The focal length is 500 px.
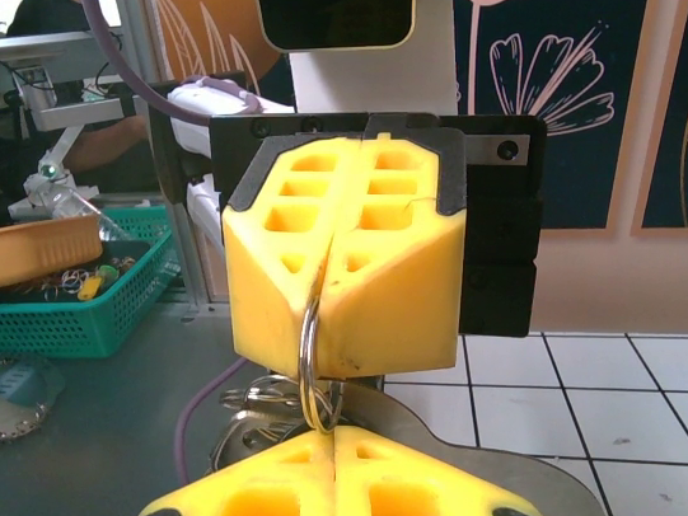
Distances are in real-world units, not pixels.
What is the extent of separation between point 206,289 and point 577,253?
53.6cm

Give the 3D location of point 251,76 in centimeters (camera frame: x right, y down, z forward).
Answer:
(-11.9, -23.2, 64.3)

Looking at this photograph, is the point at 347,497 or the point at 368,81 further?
the point at 368,81

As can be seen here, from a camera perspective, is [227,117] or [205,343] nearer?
[227,117]

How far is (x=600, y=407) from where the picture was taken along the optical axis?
1.751 ft

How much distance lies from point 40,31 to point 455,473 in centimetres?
88.3

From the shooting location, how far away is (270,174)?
116 mm

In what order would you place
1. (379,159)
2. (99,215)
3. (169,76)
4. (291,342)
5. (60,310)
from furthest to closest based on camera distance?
(99,215), (169,76), (60,310), (379,159), (291,342)

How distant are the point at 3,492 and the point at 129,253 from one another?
1.265 feet

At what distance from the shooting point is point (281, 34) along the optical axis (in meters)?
0.139

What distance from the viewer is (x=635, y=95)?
59.7cm

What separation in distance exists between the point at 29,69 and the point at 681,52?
814mm

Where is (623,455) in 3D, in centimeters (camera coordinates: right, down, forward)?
(26.3, 18.6, 47.5)

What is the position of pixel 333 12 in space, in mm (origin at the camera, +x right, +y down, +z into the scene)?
(-3, -66, 136)

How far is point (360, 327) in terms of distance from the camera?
0.086 meters

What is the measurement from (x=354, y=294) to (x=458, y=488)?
0.108 ft

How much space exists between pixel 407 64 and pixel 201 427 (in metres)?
0.491

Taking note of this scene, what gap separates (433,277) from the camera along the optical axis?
0.094 metres

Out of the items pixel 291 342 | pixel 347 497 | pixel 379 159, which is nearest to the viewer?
pixel 347 497

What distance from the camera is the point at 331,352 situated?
0.084 metres

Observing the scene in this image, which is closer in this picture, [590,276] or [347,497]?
[347,497]

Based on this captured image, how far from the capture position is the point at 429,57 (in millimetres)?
154

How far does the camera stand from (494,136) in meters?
0.149
